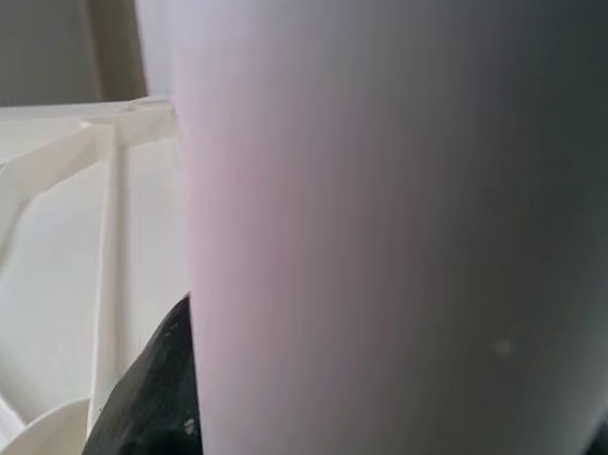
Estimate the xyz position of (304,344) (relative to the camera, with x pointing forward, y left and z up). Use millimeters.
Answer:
(59, 0, -15)

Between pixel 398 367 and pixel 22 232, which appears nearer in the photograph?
pixel 398 367

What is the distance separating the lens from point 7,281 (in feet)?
0.74

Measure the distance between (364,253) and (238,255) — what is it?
0.049 feet

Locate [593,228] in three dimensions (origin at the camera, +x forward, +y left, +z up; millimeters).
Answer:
(53, -32, 0)

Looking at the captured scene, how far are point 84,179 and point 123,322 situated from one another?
7.43 inches

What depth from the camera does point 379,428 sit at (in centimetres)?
6.2

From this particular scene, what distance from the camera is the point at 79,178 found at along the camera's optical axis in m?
0.35

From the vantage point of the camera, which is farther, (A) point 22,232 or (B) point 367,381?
(A) point 22,232

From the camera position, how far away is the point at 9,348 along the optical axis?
0.18 m

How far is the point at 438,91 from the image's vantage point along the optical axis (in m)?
0.05

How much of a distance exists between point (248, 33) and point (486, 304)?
4.1cm

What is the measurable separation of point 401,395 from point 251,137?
3.8 centimetres

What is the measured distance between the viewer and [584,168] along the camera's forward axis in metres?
0.05

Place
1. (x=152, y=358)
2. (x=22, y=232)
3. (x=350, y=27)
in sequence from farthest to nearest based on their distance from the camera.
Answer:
(x=22, y=232) → (x=152, y=358) → (x=350, y=27)

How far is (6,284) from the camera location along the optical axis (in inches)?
8.71

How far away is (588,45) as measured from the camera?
0.05 metres

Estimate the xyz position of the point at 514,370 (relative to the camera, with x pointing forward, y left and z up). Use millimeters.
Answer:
(59, -27, -18)

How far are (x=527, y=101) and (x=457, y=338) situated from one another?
0.03m

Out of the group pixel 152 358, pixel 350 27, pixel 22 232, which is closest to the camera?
pixel 350 27

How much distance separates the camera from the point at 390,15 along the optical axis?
4.5cm

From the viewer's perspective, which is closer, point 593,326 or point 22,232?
point 593,326
